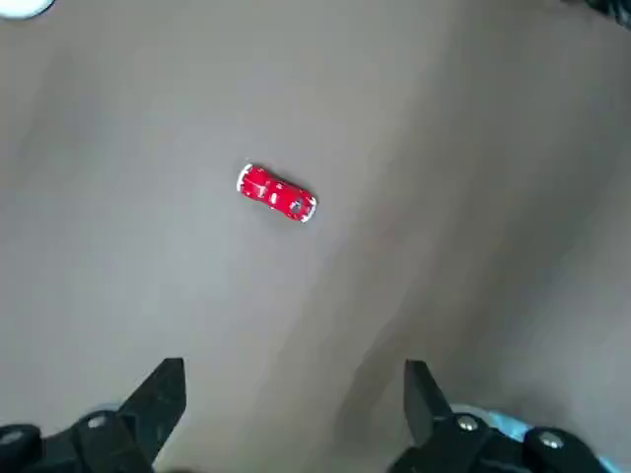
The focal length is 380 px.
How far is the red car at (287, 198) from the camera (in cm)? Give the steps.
True size: about 12.2 cm
Edge pixels: (239, 174), (314, 211)
Size in the image = sqrt((314 - 239)^2 + (211 - 174)^2) = 84 px
Depth = focal length * true size / size in the image = 380 * 12.2 / 84 = 55.2 cm
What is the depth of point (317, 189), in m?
0.574
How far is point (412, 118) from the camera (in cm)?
55.4
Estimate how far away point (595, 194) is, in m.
0.575
